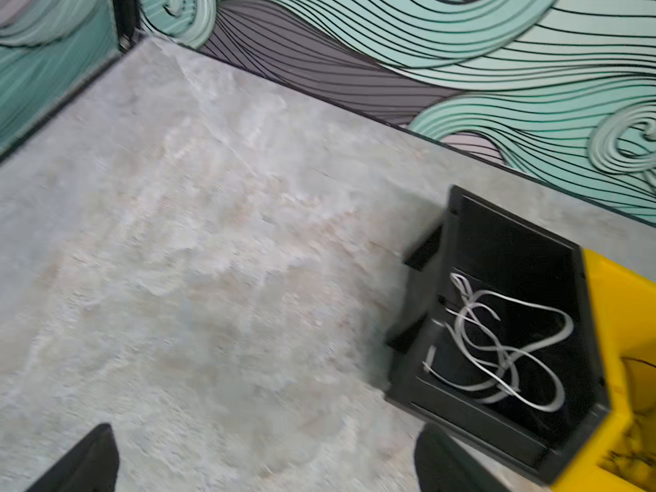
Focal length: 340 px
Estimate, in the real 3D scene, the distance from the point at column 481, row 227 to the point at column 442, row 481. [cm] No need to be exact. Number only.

29

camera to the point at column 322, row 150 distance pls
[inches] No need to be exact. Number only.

17

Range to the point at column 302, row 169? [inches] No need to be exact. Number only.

16

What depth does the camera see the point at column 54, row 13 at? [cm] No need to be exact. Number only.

34

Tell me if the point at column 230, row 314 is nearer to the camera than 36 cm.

Yes.

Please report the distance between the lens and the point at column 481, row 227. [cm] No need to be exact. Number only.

34

